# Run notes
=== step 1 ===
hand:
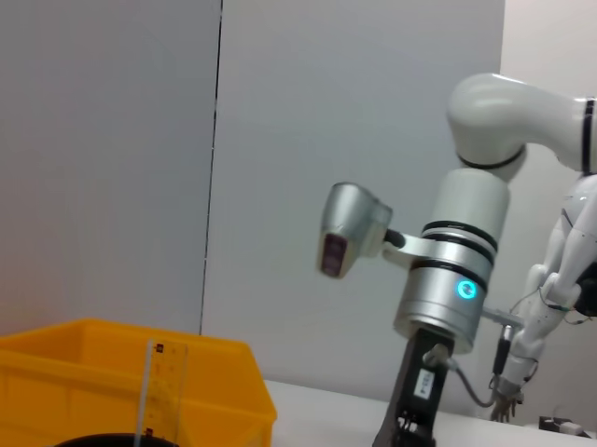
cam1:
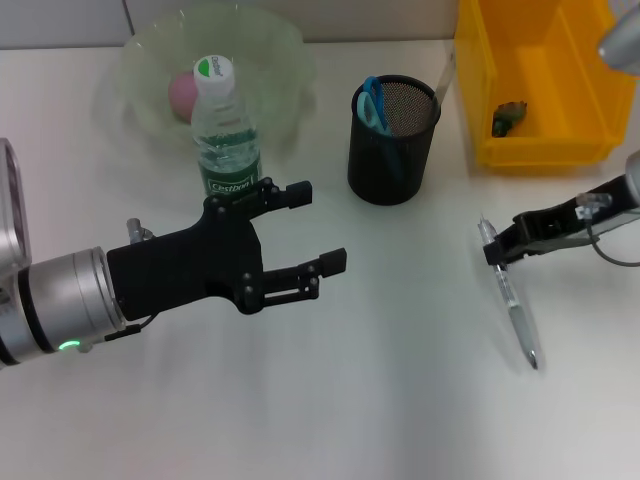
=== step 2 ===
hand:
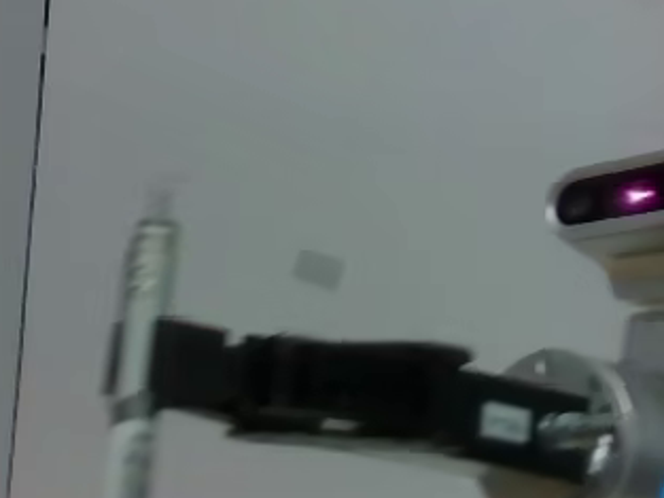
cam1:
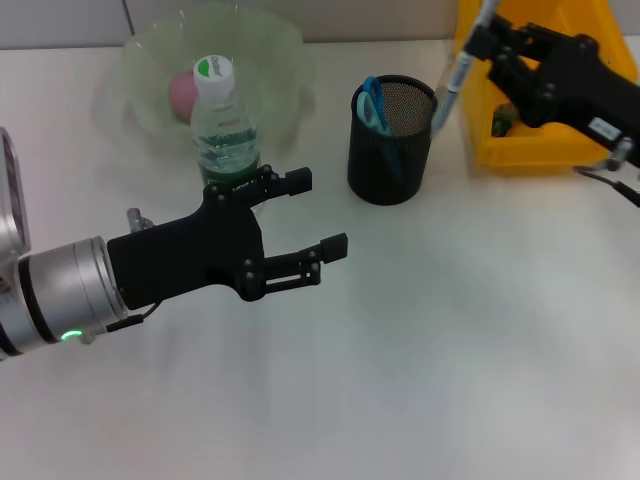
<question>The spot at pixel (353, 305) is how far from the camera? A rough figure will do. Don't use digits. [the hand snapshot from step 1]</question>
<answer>Eighty centimetres.</answer>
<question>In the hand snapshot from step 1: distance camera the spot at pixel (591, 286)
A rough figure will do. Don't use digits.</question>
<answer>One hundred eighty-one centimetres.</answer>
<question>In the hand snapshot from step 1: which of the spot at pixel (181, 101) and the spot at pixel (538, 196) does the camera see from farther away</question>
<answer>The spot at pixel (538, 196).</answer>
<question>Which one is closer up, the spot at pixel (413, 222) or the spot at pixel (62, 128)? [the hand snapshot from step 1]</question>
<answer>The spot at pixel (62, 128).</answer>
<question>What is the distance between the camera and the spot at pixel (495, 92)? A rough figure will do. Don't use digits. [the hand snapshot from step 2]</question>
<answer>Eighty centimetres.</answer>
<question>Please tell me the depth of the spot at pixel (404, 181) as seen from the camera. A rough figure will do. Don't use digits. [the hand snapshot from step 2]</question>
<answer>Eighty centimetres.</answer>
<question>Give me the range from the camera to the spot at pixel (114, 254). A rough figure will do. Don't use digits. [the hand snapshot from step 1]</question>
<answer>Sixty-five centimetres.</answer>
